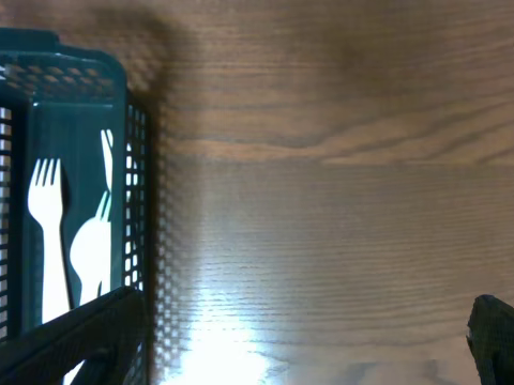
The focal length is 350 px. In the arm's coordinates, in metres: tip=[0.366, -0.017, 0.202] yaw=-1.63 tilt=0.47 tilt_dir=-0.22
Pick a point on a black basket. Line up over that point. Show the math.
Black basket: at (46, 91)
Spot straight below the gripper: (286, 237)
Error right in the picture ≈ -0.188 m
Error up in the picture ≈ 0.116 m
Picture right, in the arm's axes = (cos(yaw), sin(yaw)) = (cos(-1.63), sin(-1.63)) = (-0.059, -0.998)
Picture up, in the arm's axes = (-sin(yaw), cos(yaw)) = (0.998, -0.059)
Move = error right × picture right + error up × picture up = -0.188 × (-0.059, -0.998) + 0.116 × (0.998, -0.059) = (0.127, 0.181) m
Target = tip + move = (0.366, -0.017) + (0.127, 0.181) = (0.493, 0.164) m
Distance to move = √(0.127² + 0.181²) = 0.221 m
Lined up before moving (within 0.02 m)? 0.221 ≥ 0.02, so no
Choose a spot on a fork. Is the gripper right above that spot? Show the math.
Fork: at (44, 202)
Spot straight below the gripper: (286, 237)
Error right in the picture ≈ -0.200 m
Error up in the picture ≈ 0.029 m
Picture right, in the arm's axes = (cos(yaw), sin(yaw)) = (cos(-1.63), sin(-1.63)) = (-0.059, -0.998)
Picture up, in the arm's axes = (-sin(yaw), cos(yaw)) = (0.998, -0.059)
Move = error right × picture right + error up × picture up = -0.200 × (-0.059, -0.998) + 0.029 × (0.998, -0.059) = (0.041, 0.198) m
Target = tip + move = (0.366, -0.017) + (0.041, 0.198) = (0.407, 0.181) m
Distance to move = √(0.041² + 0.198²) = 0.202 m
Lined up (within 0.02 m)? 0.202 ≥ 0.02, so no
